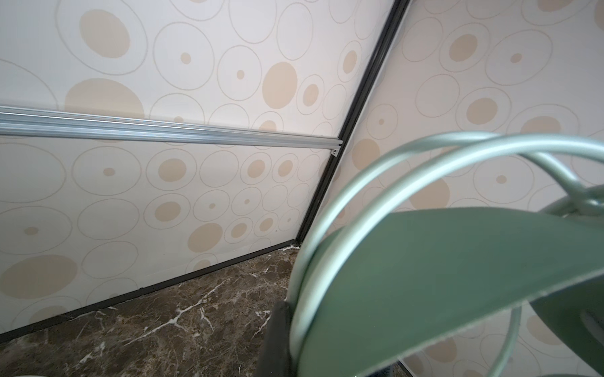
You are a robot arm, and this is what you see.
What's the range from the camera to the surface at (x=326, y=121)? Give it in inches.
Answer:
29.0in
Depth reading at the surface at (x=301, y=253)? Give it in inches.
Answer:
3.6in
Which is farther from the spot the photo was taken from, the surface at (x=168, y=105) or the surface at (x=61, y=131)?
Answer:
the surface at (x=168, y=105)
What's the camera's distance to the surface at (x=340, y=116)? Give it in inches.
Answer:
30.2in
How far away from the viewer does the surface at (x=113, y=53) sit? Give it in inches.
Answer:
13.1in
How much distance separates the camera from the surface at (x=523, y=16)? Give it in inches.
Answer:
19.4in
